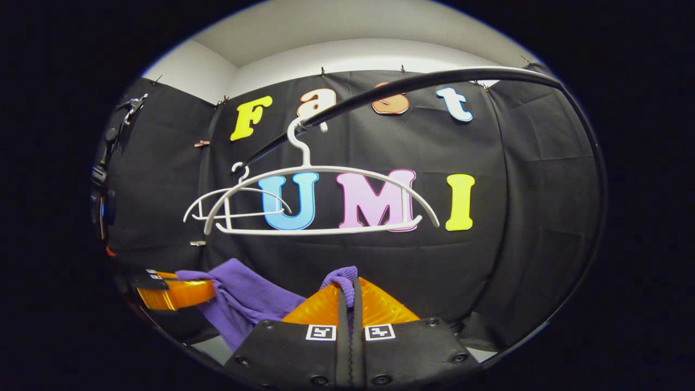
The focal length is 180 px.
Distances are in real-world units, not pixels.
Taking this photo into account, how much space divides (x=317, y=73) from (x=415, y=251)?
4.241 ft

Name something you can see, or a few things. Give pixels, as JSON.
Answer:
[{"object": "purple garment", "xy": [244, 298]}]

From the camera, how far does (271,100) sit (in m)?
0.787

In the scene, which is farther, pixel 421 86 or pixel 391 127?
pixel 391 127

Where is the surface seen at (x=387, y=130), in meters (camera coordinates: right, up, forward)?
(0.182, 0.365, 0.740)

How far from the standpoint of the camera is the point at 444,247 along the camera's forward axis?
0.713m

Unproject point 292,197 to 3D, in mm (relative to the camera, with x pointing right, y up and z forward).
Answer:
(-261, 9, 777)

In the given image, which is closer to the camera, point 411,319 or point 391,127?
point 411,319

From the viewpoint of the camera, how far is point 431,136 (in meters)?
0.717

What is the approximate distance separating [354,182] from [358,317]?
686 millimetres

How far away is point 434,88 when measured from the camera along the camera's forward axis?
70.8 centimetres

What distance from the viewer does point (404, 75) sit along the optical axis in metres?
0.741

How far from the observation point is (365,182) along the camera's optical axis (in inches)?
29.01

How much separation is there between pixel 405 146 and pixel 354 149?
0.760 feet

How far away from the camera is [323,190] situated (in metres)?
0.766

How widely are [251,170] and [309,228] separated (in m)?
0.461

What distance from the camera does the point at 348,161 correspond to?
0.758 meters
